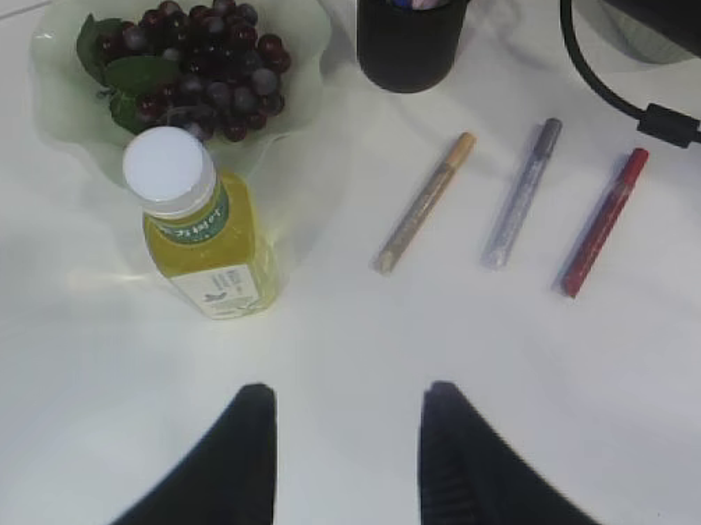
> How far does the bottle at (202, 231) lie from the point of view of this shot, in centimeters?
34.7 centimeters, roughly.
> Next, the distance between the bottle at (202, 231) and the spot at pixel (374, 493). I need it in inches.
I'd say 8.8 inches.
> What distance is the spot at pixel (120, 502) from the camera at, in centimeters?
Close to 46.0 centimeters.
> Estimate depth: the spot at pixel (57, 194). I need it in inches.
Maybe 20.6 inches.
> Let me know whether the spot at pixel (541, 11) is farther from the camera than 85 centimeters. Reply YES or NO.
NO
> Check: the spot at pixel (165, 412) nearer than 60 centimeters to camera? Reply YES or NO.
YES
